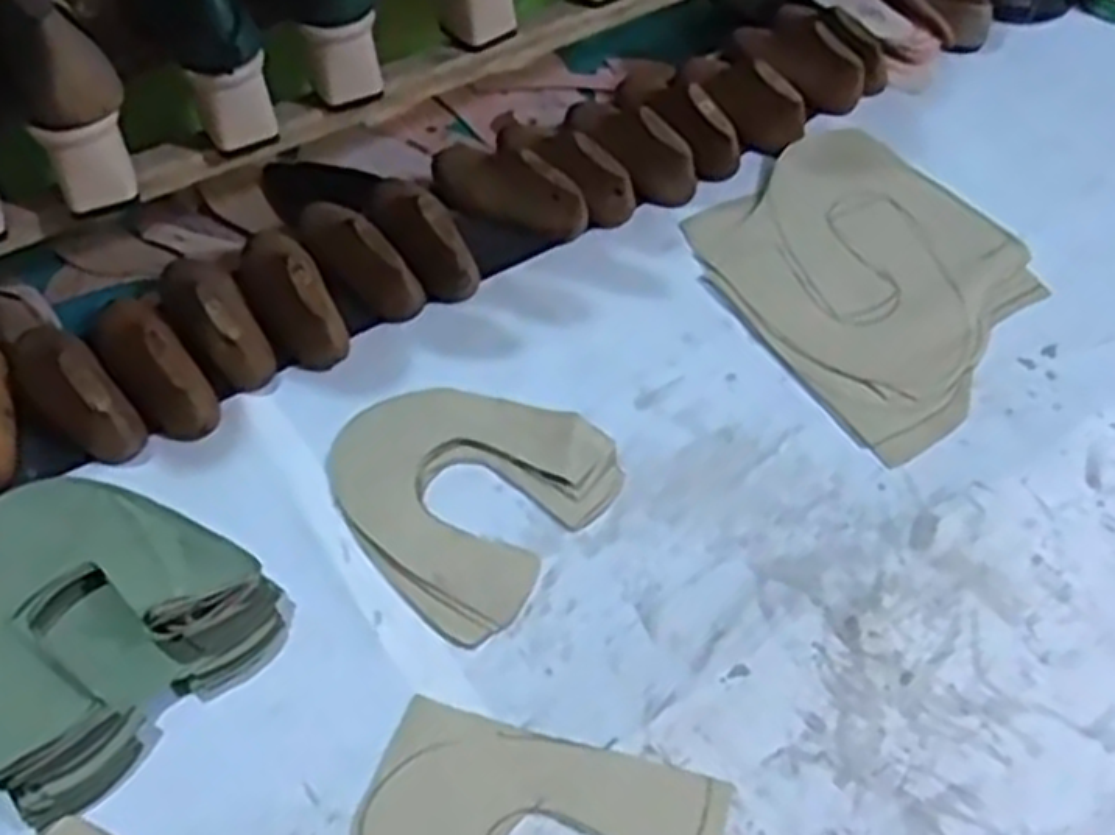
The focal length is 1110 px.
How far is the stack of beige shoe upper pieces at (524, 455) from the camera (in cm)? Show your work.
Edges: (575, 413), (413, 609)
Real size ≈ 16.5 cm
Apparent size = sqrt((575 - 413)^2 + (609 - 413)^2) = 254 px
Distance = focal length * real size / apparent size = 1110 * 16.5 / 254 = 72.1 cm
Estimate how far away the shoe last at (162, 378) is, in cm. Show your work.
Edges: (107, 306), (203, 436)
Real size ≈ 11.0 cm
Apparent size = sqrt((203 - 107)^2 + (436 - 306)^2) = 162 px
Distance = focal length * real size / apparent size = 1110 * 11.0 / 162 = 75.4 cm
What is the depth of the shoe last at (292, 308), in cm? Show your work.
Edges: (256, 234), (326, 369)
Real size ≈ 10.8 cm
Apparent size = sqrt((326 - 256)^2 + (369 - 234)^2) = 152 px
Distance = focal length * real size / apparent size = 1110 * 10.8 / 152 = 78.9 cm
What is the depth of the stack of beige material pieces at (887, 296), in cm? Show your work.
Edges: (710, 207), (942, 437)
Real size ≈ 24.3 cm
Apparent size = sqrt((942 - 710)^2 + (437 - 207)^2) = 327 px
Distance = focal length * real size / apparent size = 1110 * 24.3 / 327 = 82.5 cm
